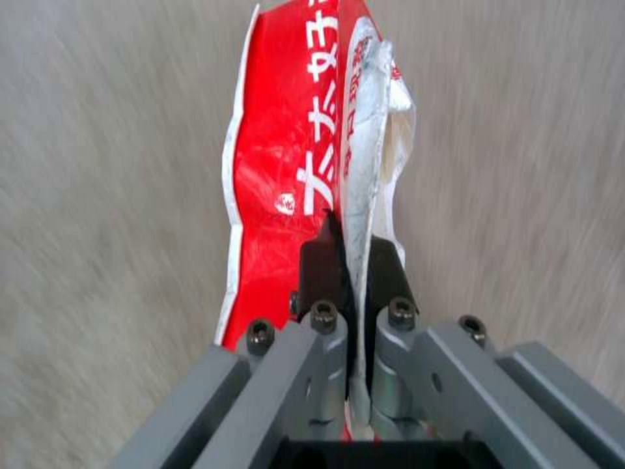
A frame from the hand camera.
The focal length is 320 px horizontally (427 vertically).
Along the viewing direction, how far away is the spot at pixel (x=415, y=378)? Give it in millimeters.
84 millimeters.

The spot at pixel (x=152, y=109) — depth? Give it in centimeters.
25.2 centimeters or so.

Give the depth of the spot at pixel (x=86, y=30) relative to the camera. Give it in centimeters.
Around 27.8 centimeters.

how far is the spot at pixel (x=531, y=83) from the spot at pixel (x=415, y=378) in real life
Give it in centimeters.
approx 20.9 centimeters

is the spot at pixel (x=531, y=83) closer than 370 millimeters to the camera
Yep

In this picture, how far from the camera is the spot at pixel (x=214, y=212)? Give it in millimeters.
That's 241 millimeters.

